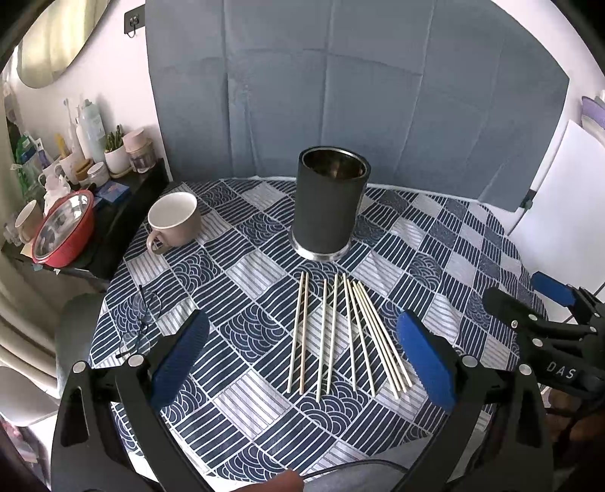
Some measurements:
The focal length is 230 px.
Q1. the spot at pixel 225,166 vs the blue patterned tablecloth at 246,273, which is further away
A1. the spot at pixel 225,166

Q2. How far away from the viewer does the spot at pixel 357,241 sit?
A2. around 44.8cm

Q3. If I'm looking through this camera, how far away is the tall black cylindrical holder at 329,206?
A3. around 32.9cm

